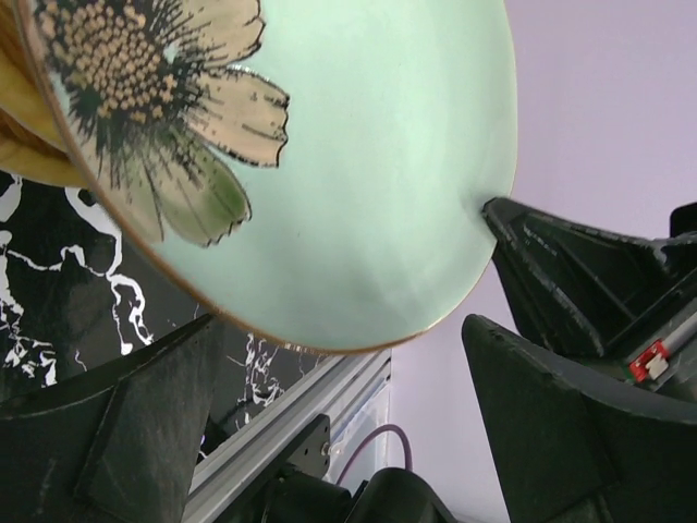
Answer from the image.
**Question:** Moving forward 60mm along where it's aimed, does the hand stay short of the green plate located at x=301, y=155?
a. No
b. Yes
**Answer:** a. No

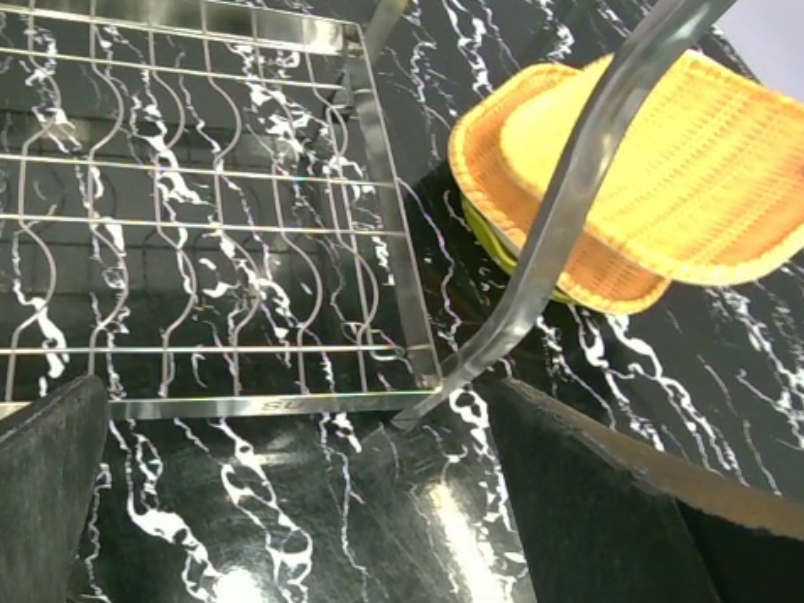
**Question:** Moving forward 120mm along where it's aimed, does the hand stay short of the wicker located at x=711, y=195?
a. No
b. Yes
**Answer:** b. Yes

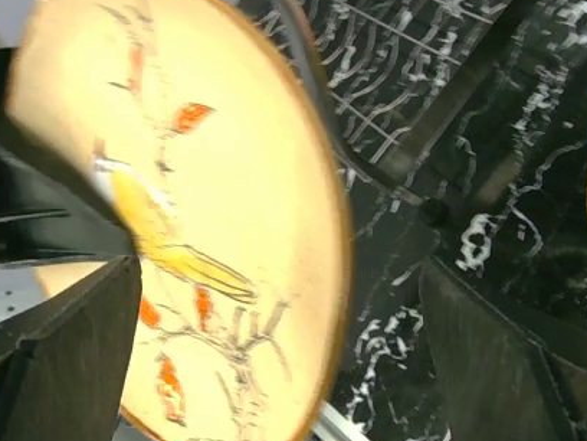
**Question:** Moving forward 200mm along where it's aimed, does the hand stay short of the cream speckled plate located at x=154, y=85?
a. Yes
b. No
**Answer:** b. No

